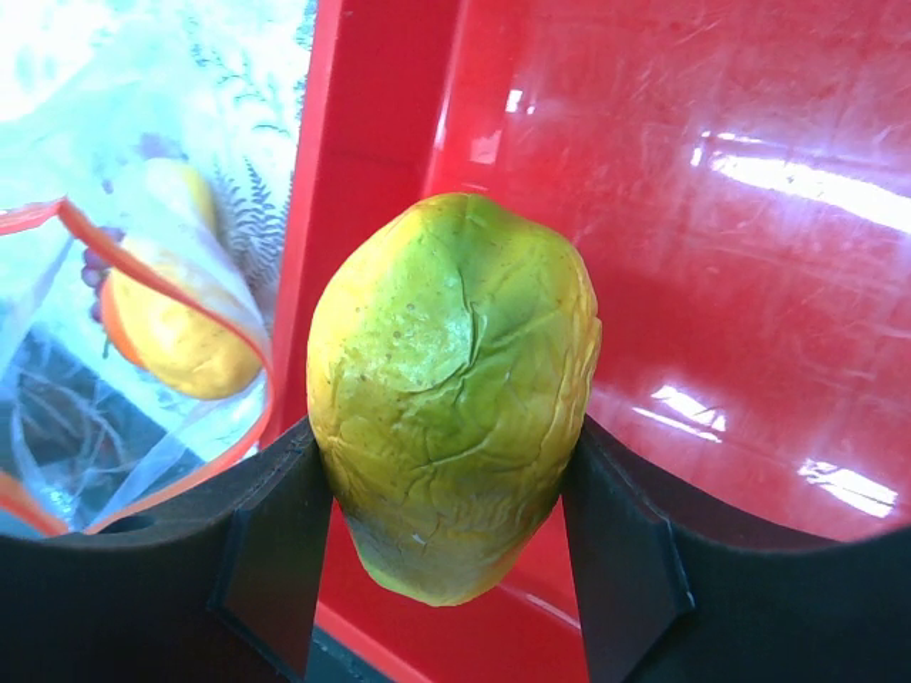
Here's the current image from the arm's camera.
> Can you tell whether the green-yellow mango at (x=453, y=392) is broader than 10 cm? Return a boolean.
false
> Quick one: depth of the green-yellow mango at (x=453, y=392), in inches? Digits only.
3.8
